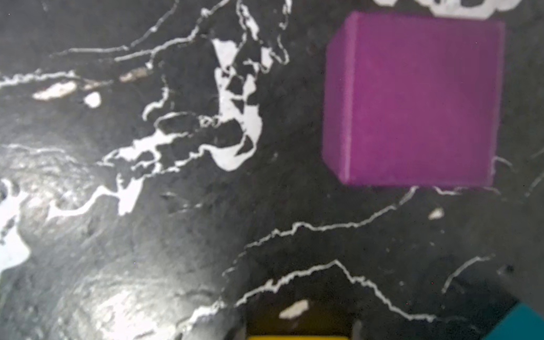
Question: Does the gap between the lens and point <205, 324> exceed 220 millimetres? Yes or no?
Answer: No

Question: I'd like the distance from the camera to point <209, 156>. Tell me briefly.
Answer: Close to 92 millimetres.

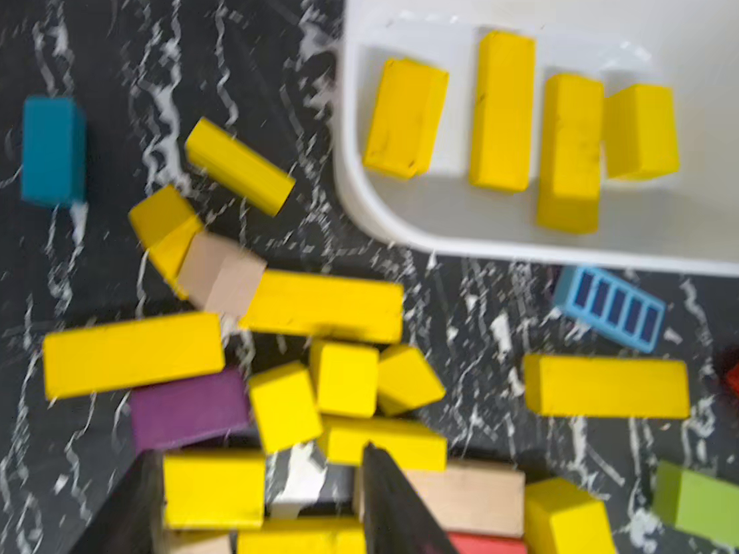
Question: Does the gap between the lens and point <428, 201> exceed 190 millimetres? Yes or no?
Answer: Yes

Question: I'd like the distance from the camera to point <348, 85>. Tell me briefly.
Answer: Close to 202 millimetres.

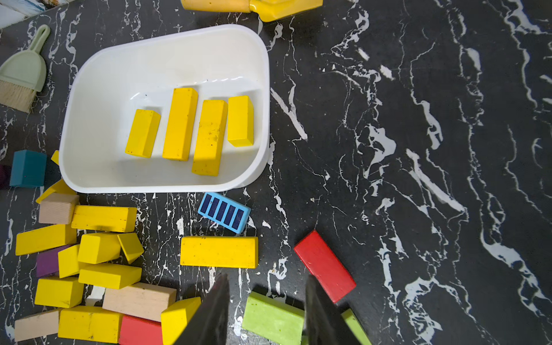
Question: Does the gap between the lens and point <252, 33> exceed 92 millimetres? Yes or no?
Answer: Yes

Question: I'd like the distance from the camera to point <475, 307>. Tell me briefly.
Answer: Close to 176 millimetres.

